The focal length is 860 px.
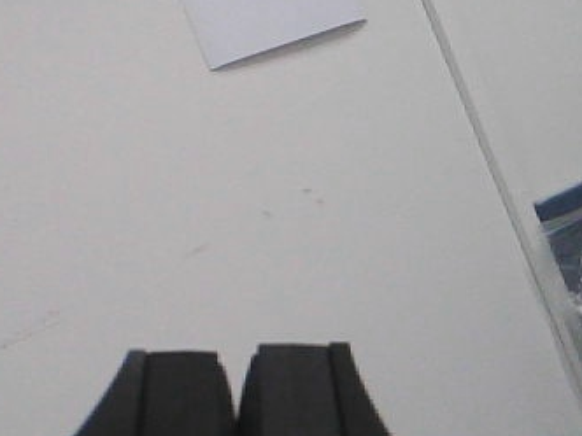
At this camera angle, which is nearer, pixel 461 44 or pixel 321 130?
pixel 321 130

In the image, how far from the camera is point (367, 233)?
3.145 feet

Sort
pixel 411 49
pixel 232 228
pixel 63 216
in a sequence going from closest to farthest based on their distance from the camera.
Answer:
pixel 63 216 → pixel 232 228 → pixel 411 49

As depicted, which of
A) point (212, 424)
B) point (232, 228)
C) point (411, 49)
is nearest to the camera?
point (212, 424)

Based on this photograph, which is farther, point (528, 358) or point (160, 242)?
point (528, 358)

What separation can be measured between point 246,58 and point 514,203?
367mm

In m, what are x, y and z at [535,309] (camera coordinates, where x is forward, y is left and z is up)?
(1.042, -0.284, -0.107)

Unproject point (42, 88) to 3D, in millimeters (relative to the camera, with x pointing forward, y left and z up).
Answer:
(823, 240, 125)

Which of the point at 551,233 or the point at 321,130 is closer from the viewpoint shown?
the point at 321,130

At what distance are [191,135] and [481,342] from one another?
15.97 inches

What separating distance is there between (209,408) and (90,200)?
0.75 meters

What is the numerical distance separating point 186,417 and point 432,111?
951mm

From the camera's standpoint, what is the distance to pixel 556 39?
43.98 inches

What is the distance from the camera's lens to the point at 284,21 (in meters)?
0.95

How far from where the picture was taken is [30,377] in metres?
0.78

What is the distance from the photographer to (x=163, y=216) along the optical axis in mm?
858

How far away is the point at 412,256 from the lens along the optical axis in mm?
980

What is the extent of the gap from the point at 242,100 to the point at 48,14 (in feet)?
0.71

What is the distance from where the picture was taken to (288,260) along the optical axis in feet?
2.99

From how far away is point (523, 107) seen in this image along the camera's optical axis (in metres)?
1.08

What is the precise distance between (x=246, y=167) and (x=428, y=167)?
0.23 metres

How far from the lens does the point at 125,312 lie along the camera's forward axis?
2.710 ft

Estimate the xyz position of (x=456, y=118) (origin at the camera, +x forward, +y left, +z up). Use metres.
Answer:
(1.034, -0.194, 0.118)
